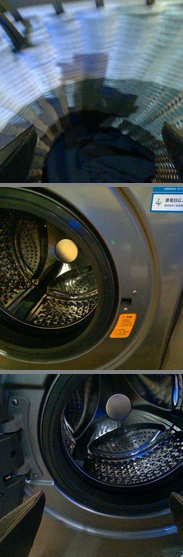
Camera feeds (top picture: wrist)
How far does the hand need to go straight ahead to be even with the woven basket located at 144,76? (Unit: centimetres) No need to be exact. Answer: 16
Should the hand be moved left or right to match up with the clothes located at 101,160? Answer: right
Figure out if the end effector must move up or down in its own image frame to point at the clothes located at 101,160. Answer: down
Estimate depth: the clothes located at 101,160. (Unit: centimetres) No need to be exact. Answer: 33
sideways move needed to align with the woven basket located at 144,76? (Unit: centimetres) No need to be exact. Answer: 10 right
